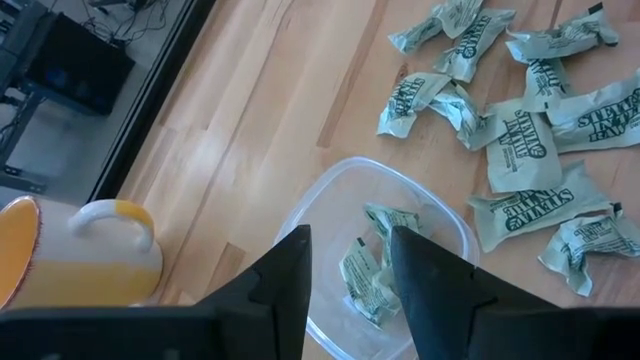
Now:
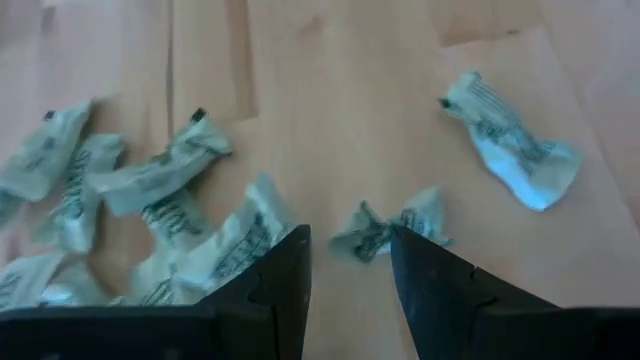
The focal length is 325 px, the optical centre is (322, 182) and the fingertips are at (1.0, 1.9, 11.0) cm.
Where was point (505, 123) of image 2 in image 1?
out of view
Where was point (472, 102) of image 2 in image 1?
out of view
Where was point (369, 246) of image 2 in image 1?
out of view
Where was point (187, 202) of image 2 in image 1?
[559, 70]
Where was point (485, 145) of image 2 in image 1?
out of view
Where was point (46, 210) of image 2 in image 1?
[439, 50]
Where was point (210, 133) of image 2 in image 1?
[603, 24]
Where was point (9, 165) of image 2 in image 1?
[442, 11]
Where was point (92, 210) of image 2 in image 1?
[478, 57]
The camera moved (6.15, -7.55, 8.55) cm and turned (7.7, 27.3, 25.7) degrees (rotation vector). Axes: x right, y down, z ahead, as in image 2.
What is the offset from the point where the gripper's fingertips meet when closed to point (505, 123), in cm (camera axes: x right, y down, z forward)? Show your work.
Match in image 1: out of view, so can't triangulate
Depth by eye ≈ 12.0 cm
Right of the camera = (x - centre x) * depth / focal length = (505 - 322) * 12.0 / 325 = 6.8 cm
Down from the camera = (y - centre y) * depth / focal length = (123 - 182) * 12.0 / 325 = -2.2 cm
From the fingertips = (right, down, depth) - fingertips = (6.8, -2.2, 12.0) - (1.0, 1.9, 11.0) = (5.8, -4.1, 1.0) cm
Between the fingers? no
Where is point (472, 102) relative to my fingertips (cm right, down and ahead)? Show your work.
Match in image 1: out of view, so can't triangulate
Depth by eye ≈ 12.4 cm
Right of the camera = (x - centre x) * depth / focal length = (472 - 322) * 12.4 / 325 = 5.7 cm
Down from the camera = (y - centre y) * depth / focal length = (102 - 182) * 12.4 / 325 = -3.1 cm
From the fingertips = (right, down, depth) - fingertips = (5.7, -3.1, 12.4) - (1.0, 1.9, 11.0) = (4.7, -5.0, 1.4) cm
Between the fingers? no
